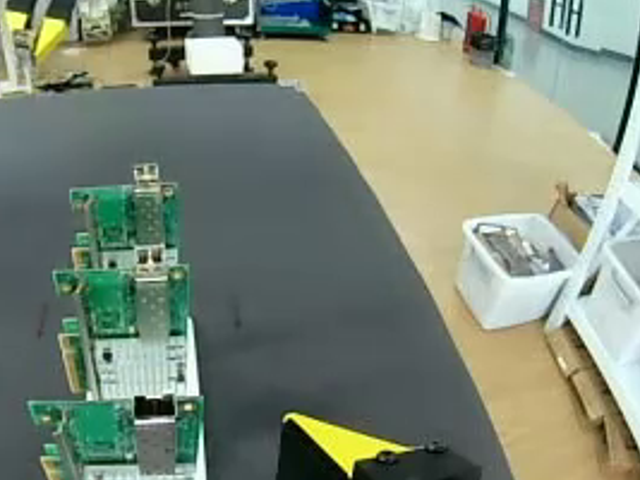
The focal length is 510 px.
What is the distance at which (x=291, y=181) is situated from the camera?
1.938 feet

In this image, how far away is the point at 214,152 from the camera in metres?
0.628

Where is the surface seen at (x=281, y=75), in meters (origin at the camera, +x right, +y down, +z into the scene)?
(-0.198, -1.036, 3.139)

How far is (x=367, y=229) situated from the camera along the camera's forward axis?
0.531 metres

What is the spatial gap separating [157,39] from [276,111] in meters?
2.963

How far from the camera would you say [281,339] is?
0.398 m

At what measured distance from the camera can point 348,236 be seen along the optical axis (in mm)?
519

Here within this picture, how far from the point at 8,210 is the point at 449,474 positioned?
54.6cm

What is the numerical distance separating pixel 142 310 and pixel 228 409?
14.1 cm

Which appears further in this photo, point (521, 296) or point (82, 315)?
point (521, 296)

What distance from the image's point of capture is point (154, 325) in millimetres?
234

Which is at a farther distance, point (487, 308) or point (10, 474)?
point (487, 308)

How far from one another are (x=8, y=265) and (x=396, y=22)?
4.686 m

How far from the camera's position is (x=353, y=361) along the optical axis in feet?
1.274

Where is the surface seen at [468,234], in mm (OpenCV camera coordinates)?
(486, -20, 1587)

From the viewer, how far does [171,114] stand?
709mm

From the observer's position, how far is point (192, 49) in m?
2.466

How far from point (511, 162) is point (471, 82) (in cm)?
117.9

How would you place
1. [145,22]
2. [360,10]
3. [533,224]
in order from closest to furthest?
[533,224] < [145,22] < [360,10]

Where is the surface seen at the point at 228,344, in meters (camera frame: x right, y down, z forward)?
(-0.069, 0.081, 0.385)

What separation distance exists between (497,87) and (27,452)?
12.617ft

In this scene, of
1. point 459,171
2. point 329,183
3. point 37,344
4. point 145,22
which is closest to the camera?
point 37,344

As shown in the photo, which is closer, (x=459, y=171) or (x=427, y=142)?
(x=459, y=171)
